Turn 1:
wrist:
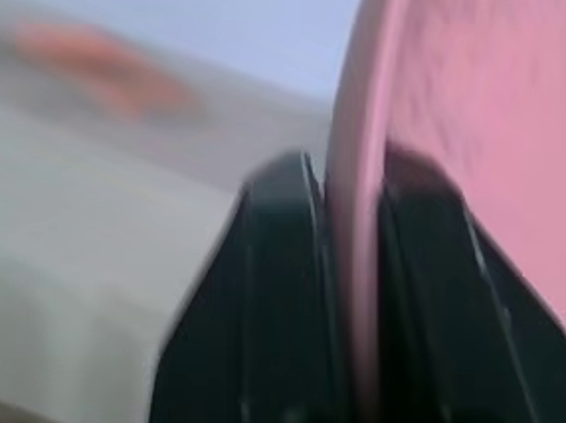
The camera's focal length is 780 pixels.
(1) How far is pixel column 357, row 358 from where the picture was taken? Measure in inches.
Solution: It's roughly 2.8 inches from the lens.
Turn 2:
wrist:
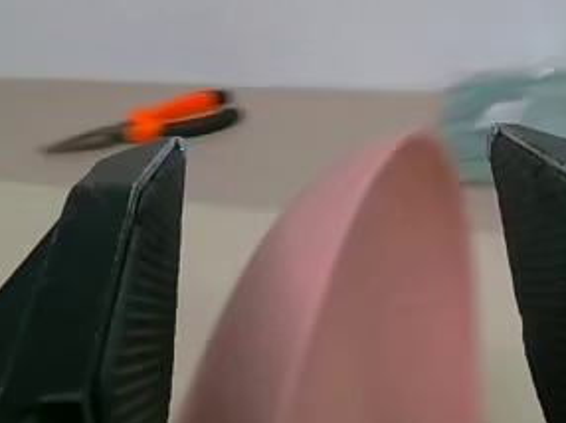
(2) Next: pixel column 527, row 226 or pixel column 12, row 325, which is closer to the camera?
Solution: Pixel column 12, row 325, it seems.
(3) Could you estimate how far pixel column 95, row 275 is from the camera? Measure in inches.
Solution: That's 2.7 inches.
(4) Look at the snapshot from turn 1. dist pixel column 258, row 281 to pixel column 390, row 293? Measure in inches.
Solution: That's roughly 0.5 inches.
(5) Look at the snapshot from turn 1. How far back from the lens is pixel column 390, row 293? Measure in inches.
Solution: Approximately 2.8 inches.
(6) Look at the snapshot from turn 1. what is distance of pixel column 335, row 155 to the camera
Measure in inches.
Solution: It's 3.2 inches away.
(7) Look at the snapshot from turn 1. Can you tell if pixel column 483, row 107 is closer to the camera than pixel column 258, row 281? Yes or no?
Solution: no
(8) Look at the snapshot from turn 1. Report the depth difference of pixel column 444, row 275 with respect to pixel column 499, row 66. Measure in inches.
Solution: About -2.3 inches.
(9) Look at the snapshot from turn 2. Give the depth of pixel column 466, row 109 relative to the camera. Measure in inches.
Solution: The camera is 22.5 inches from pixel column 466, row 109.
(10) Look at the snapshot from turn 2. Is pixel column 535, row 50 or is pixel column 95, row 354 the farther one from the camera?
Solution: Pixel column 535, row 50 is further away.
